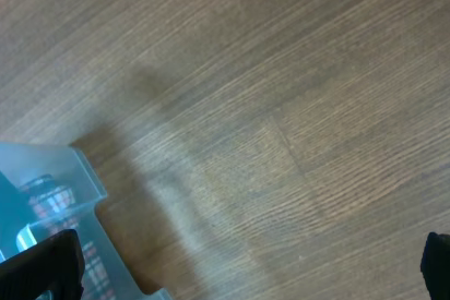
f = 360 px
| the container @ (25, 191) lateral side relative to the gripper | Left |
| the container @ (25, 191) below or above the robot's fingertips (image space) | Above |
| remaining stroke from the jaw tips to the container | 6.5 in |
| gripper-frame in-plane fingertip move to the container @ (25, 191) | 7.7 in left and 4.1 in down |
